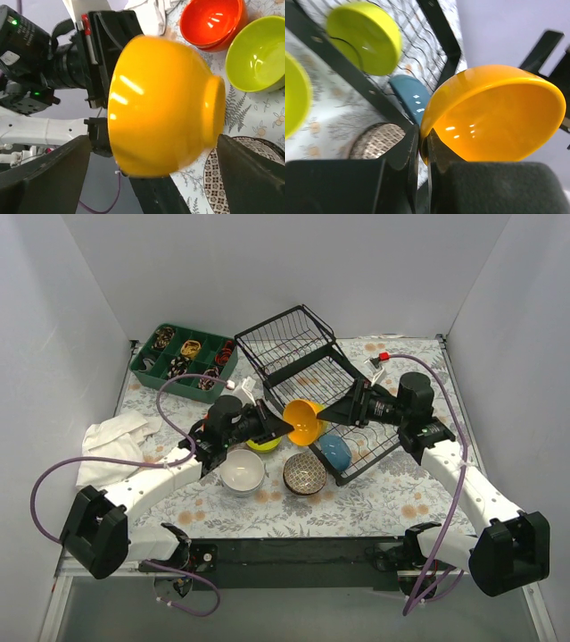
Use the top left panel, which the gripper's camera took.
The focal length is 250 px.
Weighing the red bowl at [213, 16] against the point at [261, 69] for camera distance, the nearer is the point at [261, 69].
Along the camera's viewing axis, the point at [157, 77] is 5.7in out.
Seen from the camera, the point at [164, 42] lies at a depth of 6.1in.
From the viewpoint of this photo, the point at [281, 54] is 13.9in away.
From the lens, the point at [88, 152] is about 5.9in away.
